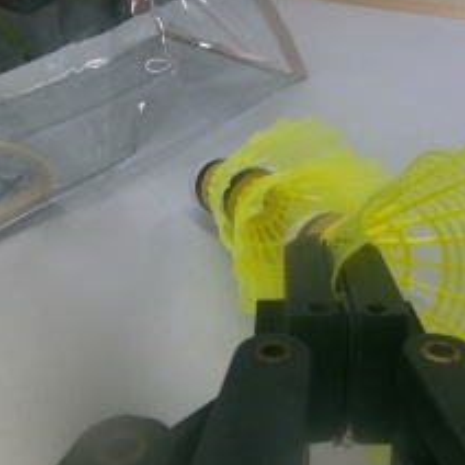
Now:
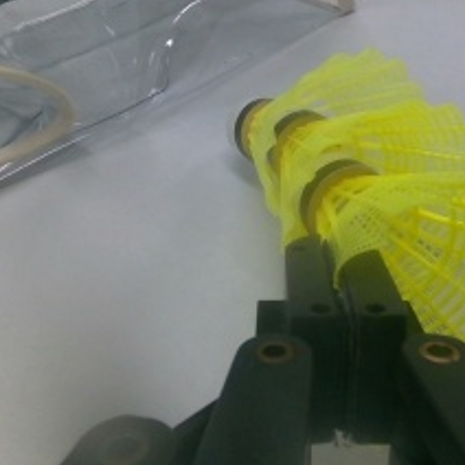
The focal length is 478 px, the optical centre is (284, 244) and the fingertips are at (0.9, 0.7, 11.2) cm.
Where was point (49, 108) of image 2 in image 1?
[28, 172]
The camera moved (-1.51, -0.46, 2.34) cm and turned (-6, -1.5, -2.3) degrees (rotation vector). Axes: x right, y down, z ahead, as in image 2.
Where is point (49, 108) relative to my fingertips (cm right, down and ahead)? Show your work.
Same point in image 1: (28, 172)
Lens distortion: small
Without the rotation = (28, 172) rotated by (6, 1.5, 2.3) degrees = (42, 111)
Parallax in x = 42 − 49 = -7 px, too small to triangulate
Depth ≈ 25.1 cm
Right of the camera ≈ -12.5 cm
Down from the camera ≈ -7.2 cm
From the fingertips = (right, down, depth) − fingertips = (-12.5, -7.2, 25.1) − (0.9, 0.7, 11.2) = (-13.4, -7.9, 13.9) cm
Would the fingertips close on that exact spot? no
